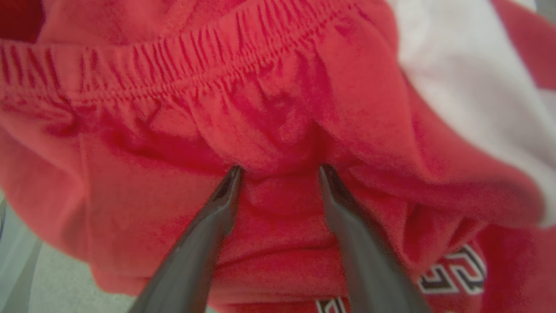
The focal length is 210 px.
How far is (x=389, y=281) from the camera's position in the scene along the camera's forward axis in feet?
0.186

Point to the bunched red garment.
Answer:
[278, 87]
